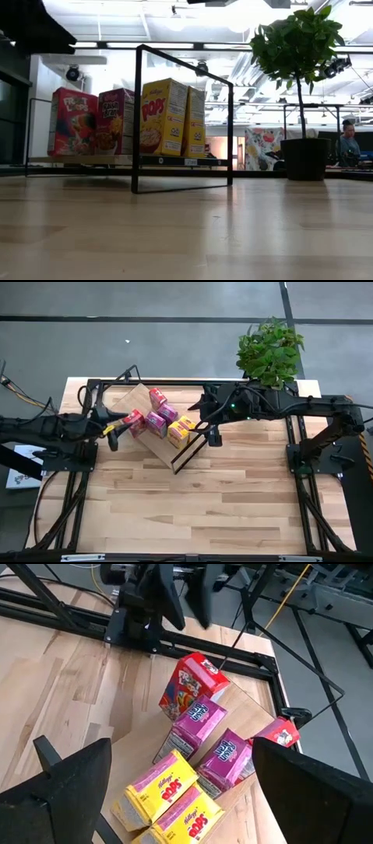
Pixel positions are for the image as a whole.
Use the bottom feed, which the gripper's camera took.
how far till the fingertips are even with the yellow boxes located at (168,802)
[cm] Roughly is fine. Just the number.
9
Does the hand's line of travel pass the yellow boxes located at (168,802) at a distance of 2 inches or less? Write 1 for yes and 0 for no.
0
